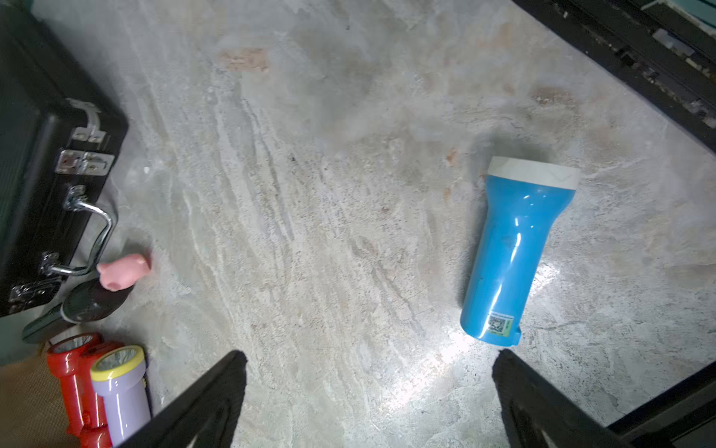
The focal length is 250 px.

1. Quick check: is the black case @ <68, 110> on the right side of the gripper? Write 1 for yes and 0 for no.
0
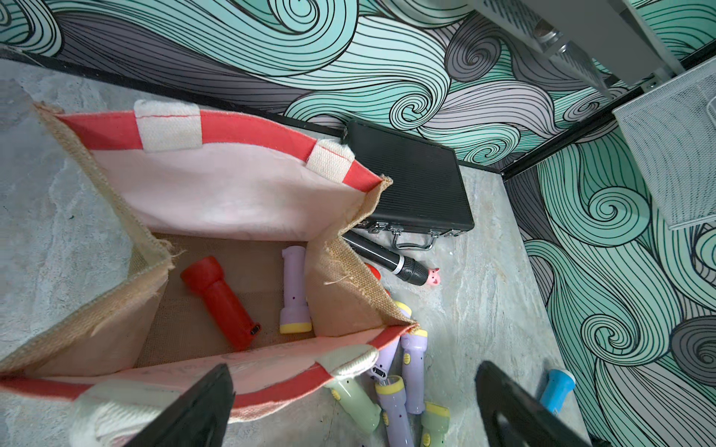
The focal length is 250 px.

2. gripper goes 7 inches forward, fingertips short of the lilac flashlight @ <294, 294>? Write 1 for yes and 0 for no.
1
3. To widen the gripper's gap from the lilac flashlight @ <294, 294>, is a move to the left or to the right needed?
right
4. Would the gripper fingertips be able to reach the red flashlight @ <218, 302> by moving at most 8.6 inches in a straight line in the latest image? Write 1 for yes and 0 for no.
0
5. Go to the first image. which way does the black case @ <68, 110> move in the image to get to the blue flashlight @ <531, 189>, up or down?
down
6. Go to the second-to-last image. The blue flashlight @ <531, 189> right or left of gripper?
right
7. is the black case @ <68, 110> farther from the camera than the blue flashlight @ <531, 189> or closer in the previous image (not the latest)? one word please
farther
